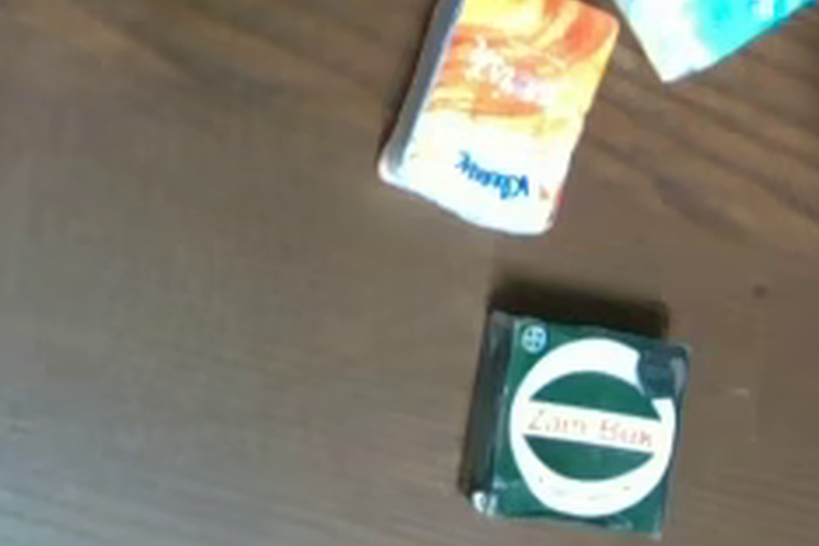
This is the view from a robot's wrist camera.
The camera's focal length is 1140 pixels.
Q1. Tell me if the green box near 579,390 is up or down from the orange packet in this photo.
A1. down

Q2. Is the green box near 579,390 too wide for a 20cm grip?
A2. no

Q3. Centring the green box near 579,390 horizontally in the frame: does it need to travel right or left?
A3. left

